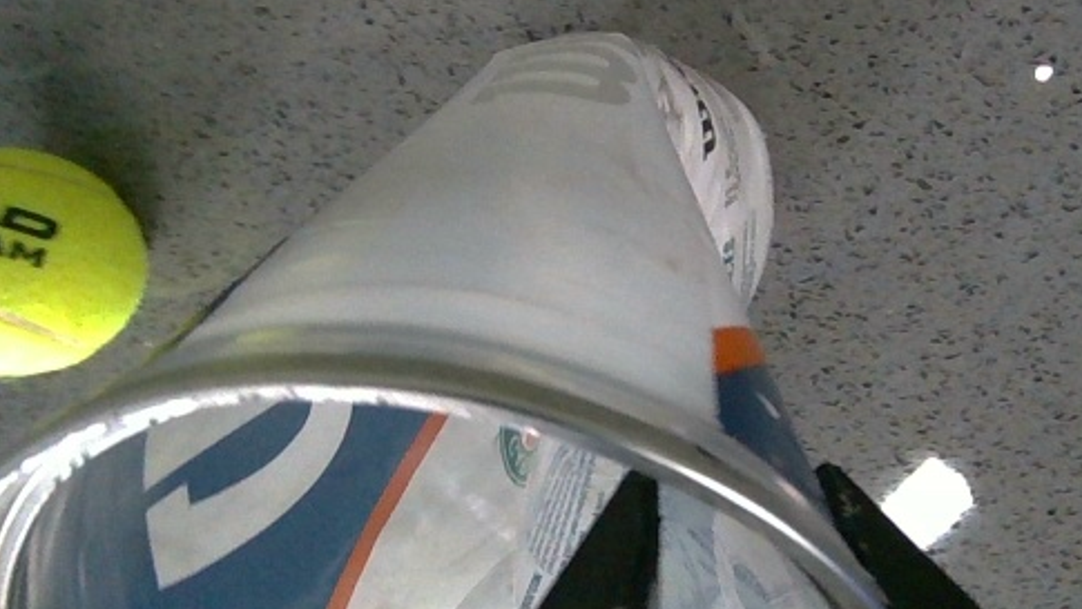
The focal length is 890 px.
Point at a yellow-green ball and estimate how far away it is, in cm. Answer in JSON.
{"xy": [39, 264], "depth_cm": 24.1}
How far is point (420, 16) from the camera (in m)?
0.256
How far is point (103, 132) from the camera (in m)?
0.281
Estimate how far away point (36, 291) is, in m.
0.241
